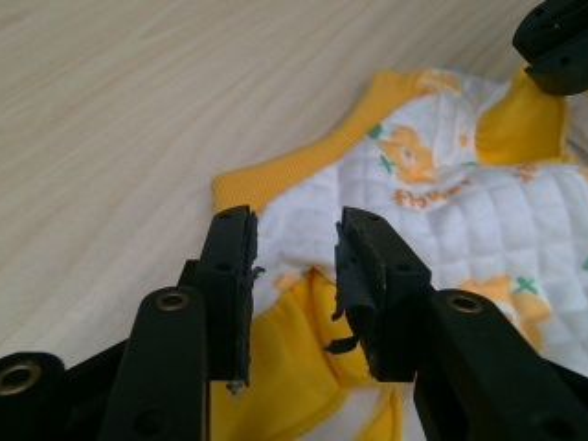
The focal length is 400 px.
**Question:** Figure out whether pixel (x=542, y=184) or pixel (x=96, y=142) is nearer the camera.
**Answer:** Pixel (x=542, y=184).

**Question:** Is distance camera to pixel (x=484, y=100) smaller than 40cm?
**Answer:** Yes.

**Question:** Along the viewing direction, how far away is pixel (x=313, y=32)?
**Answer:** ~21.9cm.

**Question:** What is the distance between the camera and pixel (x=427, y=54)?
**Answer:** ~22.2cm.

